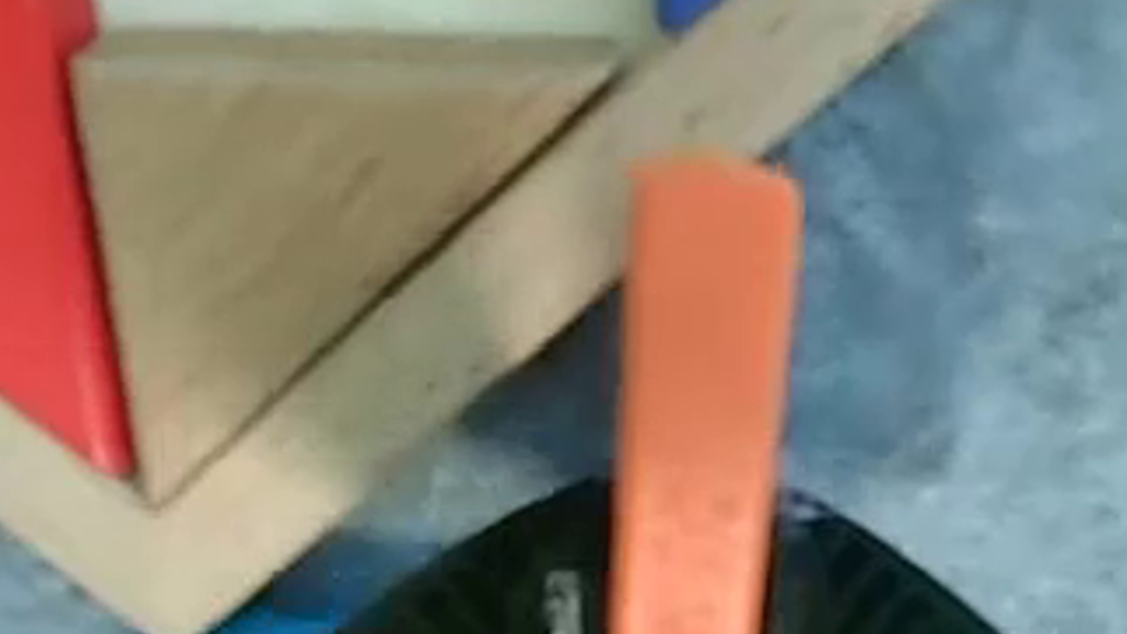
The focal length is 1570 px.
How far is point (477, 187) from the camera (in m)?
0.104
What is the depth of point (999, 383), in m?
0.119
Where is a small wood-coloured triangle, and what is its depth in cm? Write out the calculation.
Location: (320, 197)
Opposite edges: (152, 32), (390, 280)
Apparent size = sqrt((390 - 152)**2 + (280 - 32)**2) = 344 px
Actual size ~ 2.2 cm
Distance = focal length * actual size / apparent size = 1570 * 2.2 / 344 = 10.0 cm
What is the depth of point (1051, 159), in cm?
11.2
